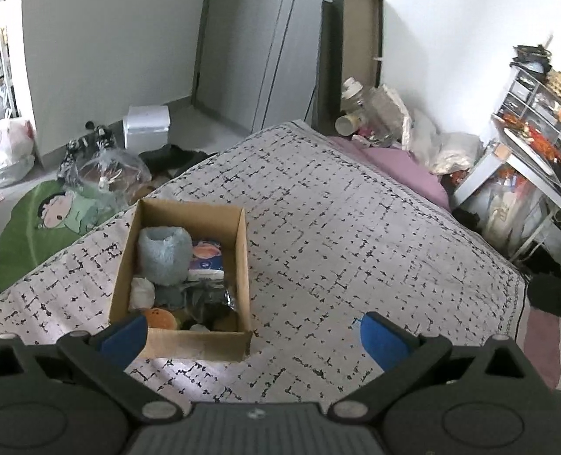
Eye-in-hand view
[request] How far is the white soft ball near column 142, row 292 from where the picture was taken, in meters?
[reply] roughly 0.368m
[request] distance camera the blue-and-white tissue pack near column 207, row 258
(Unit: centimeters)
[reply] roughly 44.4cm
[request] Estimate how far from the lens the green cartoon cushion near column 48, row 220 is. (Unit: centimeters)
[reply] roughly 95.8cm
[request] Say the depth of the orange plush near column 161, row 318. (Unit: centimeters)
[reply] roughly 36.6cm
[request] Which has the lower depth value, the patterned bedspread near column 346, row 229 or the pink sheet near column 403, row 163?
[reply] the patterned bedspread
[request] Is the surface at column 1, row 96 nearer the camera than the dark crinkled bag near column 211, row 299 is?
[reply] no
